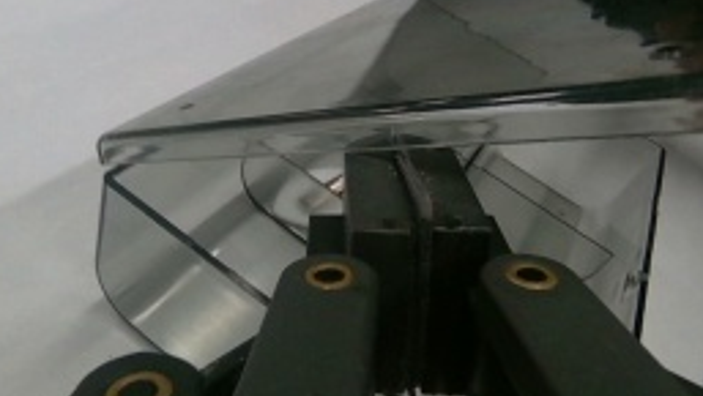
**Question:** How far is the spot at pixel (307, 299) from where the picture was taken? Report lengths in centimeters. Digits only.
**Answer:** 7

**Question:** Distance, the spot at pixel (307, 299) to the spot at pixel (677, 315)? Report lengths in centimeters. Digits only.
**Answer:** 22

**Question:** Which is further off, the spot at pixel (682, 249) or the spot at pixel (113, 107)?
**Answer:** spot at pixel (682, 249)

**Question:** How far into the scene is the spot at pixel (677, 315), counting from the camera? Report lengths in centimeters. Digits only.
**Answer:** 25

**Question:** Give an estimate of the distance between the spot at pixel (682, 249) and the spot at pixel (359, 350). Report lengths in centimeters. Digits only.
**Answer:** 27

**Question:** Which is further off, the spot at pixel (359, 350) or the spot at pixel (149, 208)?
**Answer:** spot at pixel (149, 208)

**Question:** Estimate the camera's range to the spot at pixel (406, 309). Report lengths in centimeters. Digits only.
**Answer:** 8

